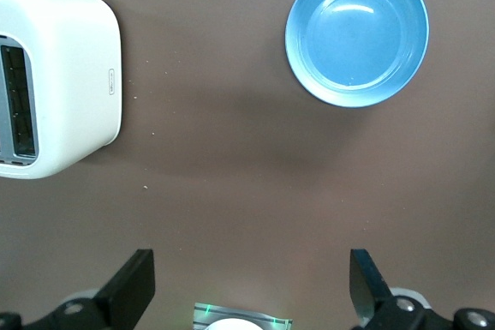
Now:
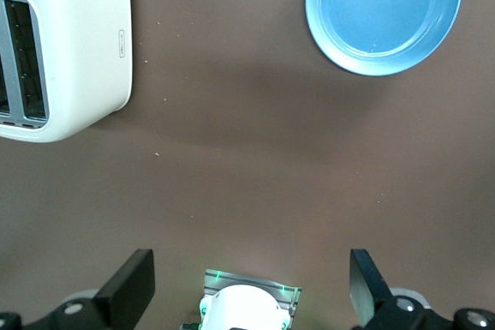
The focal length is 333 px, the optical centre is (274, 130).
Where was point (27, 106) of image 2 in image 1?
[18, 144]
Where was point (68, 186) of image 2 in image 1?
[55, 221]
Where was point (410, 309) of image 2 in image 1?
on the gripper
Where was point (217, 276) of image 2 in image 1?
[207, 310]
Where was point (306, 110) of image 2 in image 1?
[290, 141]
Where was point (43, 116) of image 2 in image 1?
[32, 153]
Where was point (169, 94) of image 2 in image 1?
[157, 128]
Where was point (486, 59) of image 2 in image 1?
[457, 89]
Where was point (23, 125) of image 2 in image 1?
[13, 162]
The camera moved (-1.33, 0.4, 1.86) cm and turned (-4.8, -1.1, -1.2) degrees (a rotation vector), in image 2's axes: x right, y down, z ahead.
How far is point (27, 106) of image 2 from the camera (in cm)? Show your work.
In image 1: (18, 144)
Lens distortion: small
Without the rotation = (18, 144) rotated by (4.8, 1.1, 1.2) degrees = (28, 111)
Shift in y = 111 - 106 = 5 px, too small to triangulate
Depth by eye ≈ 37.8 cm
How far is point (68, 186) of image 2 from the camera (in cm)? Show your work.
In image 1: (55, 221)
Lens distortion: small
Without the rotation = (55, 221) rotated by (4.8, 1.1, 1.2) degrees = (66, 186)
Shift in x = 66 - 68 = -2 px, too small to triangulate
Depth by eye ≈ 60.9 cm
